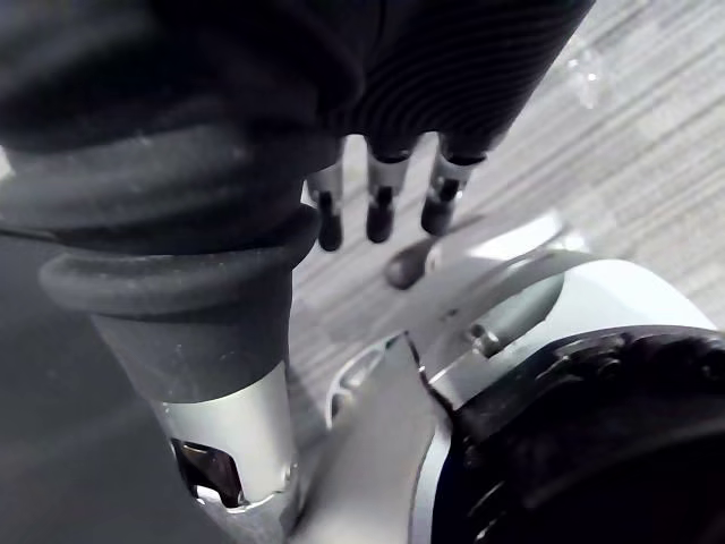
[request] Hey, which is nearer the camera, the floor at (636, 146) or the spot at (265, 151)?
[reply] spot at (265, 151)
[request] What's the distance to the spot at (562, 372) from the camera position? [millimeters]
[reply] 99
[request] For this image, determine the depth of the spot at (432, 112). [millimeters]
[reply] 88
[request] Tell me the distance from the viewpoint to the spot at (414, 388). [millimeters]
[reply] 100
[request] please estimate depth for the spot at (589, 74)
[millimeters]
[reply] 481
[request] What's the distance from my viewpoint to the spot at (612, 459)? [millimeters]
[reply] 85
